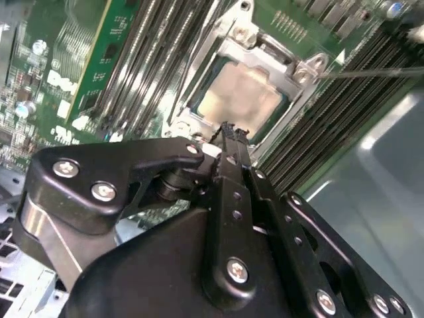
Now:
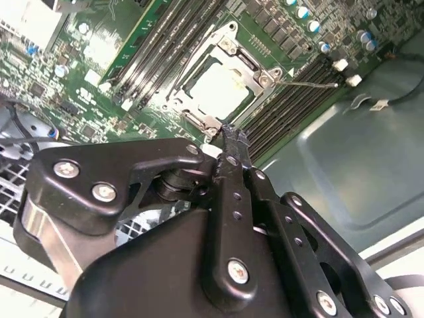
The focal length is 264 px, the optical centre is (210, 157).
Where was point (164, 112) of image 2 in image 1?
hidden
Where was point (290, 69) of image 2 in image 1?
[339, 52]
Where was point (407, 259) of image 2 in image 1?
out of view
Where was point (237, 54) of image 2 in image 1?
[258, 44]
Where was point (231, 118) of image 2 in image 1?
[261, 135]
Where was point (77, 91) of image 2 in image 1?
[53, 131]
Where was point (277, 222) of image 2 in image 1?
on the gripper
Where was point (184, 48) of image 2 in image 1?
[180, 50]
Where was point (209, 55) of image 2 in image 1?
[218, 53]
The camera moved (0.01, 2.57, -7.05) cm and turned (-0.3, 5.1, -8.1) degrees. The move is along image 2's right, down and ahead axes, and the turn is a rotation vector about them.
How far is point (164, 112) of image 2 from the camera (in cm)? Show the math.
Match in image 1: hidden, so can't triangulate
Depth ≈ 25.8 cm
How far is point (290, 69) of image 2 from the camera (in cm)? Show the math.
Match in image 1: (339, 52)
Lens distortion: small
Without the rotation = (339, 52) rotated by (0.3, -5.1, 8.1) degrees = (324, 72)
Parallax in x = 324 - 290 = 34 px
Pixels from centre = 324 - 210 = 114 px
Depth = (focal length · move right - pixels from centre · move ahead) / parallax = (264 · 0.01 - 114 · (-7.05)) / 34 = (2.64 - (-803.7)) / 34 = 806.34 / 34 = 23.7 cm
